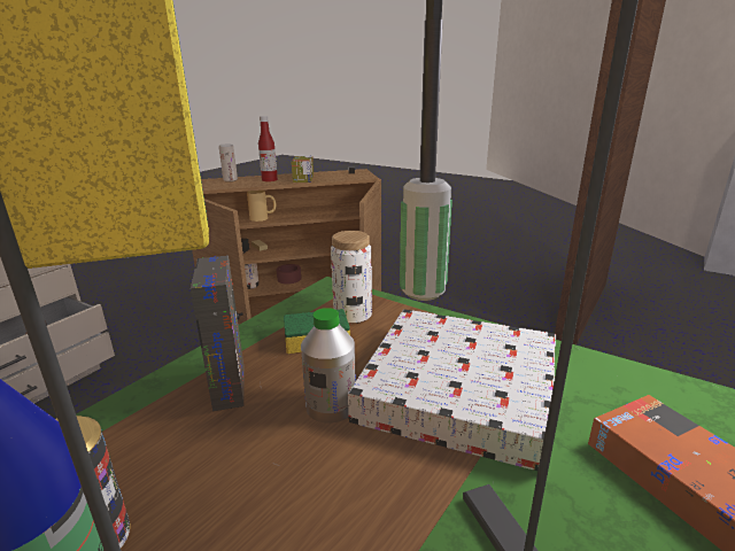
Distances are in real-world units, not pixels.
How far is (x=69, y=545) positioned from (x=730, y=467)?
22.00 inches

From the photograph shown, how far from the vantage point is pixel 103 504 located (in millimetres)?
239

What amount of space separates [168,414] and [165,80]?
510 mm

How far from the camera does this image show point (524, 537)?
1.365 feet

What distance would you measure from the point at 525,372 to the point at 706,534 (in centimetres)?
22.5

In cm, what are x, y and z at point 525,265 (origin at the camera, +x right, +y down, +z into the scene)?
(94.9, -5.9, 281.7)

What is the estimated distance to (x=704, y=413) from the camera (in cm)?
57.8

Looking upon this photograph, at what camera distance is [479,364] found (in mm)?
601

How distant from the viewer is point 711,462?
459 millimetres

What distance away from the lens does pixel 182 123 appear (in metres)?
0.18

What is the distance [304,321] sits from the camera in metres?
0.73

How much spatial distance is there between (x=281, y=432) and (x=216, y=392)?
0.323 ft

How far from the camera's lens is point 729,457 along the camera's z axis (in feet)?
1.52

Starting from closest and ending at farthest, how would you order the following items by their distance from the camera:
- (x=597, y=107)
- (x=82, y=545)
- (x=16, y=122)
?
(x=16, y=122)
(x=82, y=545)
(x=597, y=107)

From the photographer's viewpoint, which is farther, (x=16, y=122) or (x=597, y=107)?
(x=597, y=107)

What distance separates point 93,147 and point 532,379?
0.53 meters

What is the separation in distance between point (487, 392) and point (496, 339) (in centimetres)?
12.3

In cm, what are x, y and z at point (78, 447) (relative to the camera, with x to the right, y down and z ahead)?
(-13.6, 8.1, 22.1)

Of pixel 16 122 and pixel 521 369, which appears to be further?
pixel 521 369

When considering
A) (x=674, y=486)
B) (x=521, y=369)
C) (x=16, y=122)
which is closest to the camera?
(x=16, y=122)

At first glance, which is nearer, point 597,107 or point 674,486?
point 674,486

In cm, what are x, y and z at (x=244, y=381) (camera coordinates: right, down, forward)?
(-17.0, 14.6, 64.6)

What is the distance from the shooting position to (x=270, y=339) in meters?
0.75
